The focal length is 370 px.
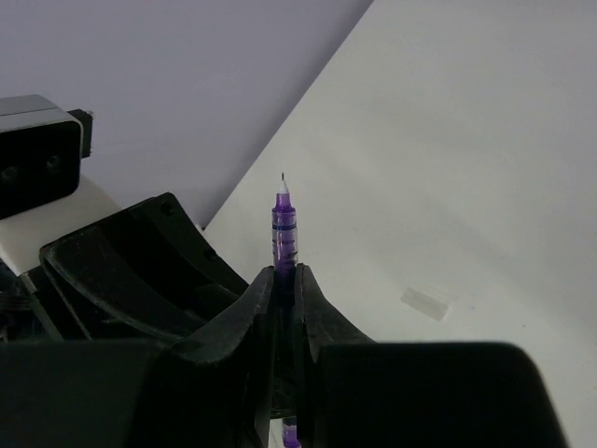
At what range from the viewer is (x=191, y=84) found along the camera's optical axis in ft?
1.860

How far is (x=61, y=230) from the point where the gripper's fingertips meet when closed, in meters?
0.103

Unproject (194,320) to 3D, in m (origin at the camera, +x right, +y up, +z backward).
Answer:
(-0.044, -0.039, -0.153)

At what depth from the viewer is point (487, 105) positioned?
13.92 inches

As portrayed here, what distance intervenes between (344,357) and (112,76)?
0.602 meters

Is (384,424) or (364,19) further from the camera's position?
(364,19)

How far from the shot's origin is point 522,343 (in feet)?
0.851

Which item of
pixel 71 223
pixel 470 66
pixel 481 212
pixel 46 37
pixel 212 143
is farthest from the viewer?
pixel 212 143

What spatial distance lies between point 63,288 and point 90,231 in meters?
0.026

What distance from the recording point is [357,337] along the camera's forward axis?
0.080m

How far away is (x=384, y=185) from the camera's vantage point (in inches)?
16.10

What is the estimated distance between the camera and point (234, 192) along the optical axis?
0.649 meters

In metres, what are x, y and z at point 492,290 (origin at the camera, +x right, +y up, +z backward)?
(0.151, -0.050, -0.287)

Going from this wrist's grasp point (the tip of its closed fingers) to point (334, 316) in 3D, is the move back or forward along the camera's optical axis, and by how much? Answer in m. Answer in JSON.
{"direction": "back", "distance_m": 0.056}

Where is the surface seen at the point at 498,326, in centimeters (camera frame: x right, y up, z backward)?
(14.9, -7.5, -27.5)

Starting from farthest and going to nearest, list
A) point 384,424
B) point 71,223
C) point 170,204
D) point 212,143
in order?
point 212,143 > point 170,204 > point 71,223 > point 384,424

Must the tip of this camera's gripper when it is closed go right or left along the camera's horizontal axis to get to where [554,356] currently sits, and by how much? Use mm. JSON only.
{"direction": "right", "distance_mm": 175}

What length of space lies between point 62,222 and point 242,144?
0.513 m

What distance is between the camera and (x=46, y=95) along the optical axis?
50.6 centimetres

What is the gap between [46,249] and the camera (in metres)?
0.150

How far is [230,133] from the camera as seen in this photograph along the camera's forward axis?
635mm

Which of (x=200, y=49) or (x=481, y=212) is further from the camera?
(x=200, y=49)

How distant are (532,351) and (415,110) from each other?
0.904ft

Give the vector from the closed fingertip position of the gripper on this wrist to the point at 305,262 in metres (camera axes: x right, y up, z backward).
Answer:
(0.011, -0.025, -0.302)

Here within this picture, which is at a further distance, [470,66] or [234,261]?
[234,261]

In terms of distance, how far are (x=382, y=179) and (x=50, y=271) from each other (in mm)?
336

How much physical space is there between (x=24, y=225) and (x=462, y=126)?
36.2 centimetres
